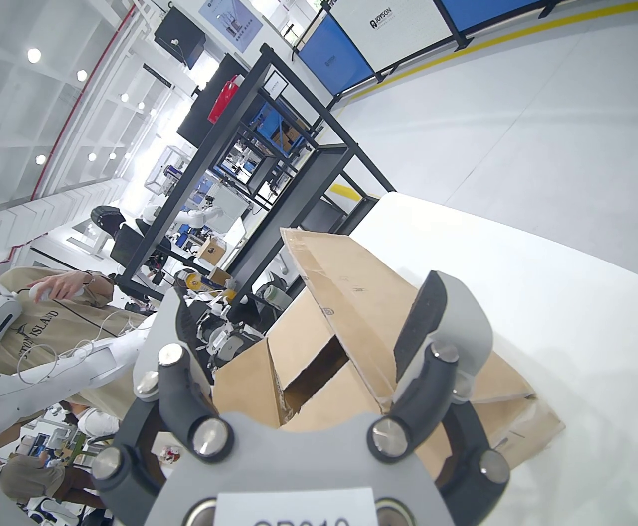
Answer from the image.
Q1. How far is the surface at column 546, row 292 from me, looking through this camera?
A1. 0.285 m.

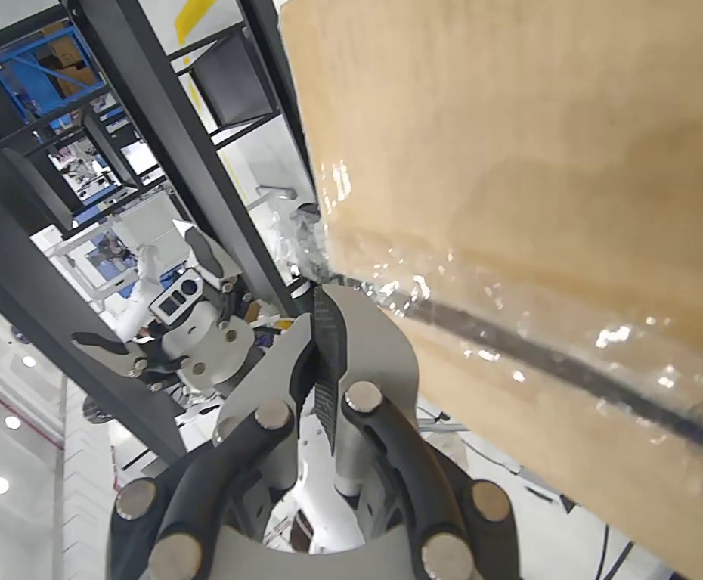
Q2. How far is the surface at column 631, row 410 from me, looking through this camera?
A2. 0.115 m.

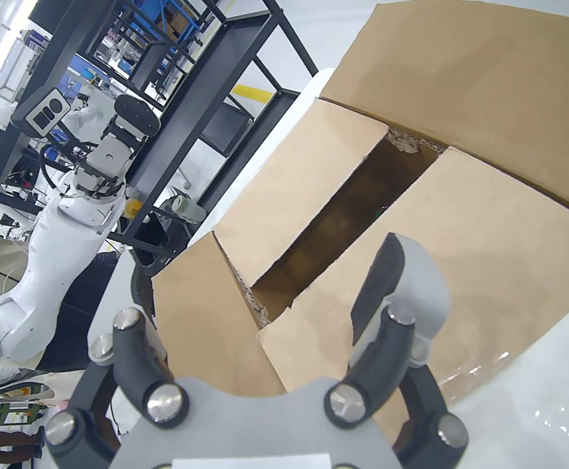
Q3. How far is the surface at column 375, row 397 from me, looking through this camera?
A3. 0.063 m.

